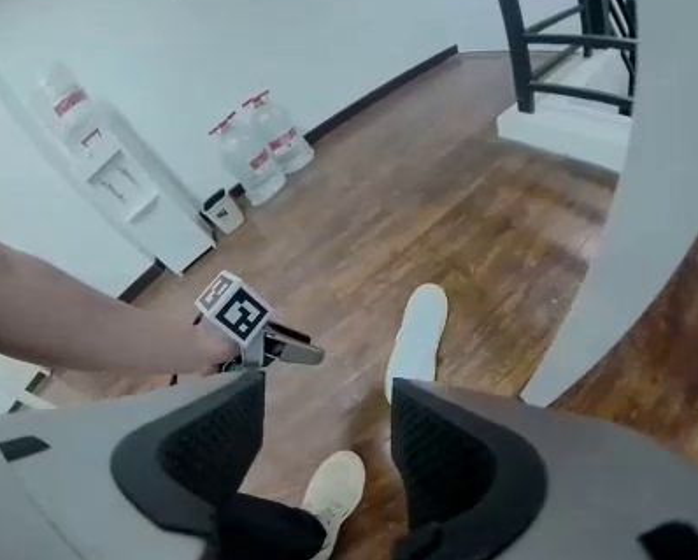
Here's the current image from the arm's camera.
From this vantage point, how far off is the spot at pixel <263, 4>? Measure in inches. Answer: approximately 46.0 in
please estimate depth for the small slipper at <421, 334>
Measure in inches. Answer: approximately 25.4 in
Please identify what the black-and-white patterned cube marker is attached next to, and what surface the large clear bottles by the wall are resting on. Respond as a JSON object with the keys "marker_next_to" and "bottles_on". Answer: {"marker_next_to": "a person's hand", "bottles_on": "the floor"}
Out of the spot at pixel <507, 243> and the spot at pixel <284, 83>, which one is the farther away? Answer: the spot at pixel <284, 83>
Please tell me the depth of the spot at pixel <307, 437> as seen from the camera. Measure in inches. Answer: approximately 25.0 in
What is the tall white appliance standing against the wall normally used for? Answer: Dispensing drinking water
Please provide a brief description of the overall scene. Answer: The photograph shows an indoor room with a brown wood-look floor and pale walls, seen from above at a tilted angle. A water dispenser, a small bin and large clear bottles stand along the wall, and part of a dark railing is visible at the upper right. In the foreground, a person's arm, a cube bearing black-and-white markers, two light-coloured shoes and the jaws of a gripper can be seen.
